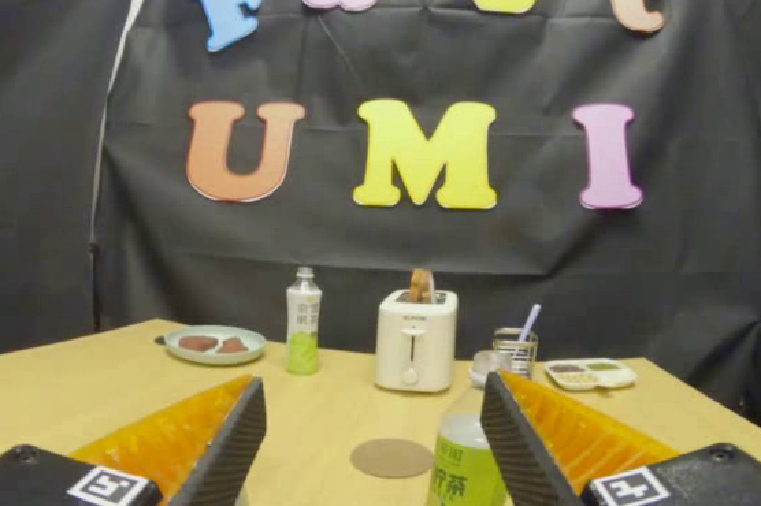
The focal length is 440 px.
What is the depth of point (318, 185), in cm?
102.1
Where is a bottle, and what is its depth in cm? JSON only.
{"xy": [463, 483], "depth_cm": 22.4}
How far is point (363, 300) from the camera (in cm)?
95.7
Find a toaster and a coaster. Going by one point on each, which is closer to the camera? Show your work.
Toaster: at (414, 338), depth: about 64.6 cm
Coaster: at (393, 458), depth: about 41.5 cm
Depths: 41.5 < 64.6
Answer: coaster
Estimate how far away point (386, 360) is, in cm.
65.7
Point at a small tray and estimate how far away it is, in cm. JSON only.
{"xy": [591, 375], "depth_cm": 63.7}
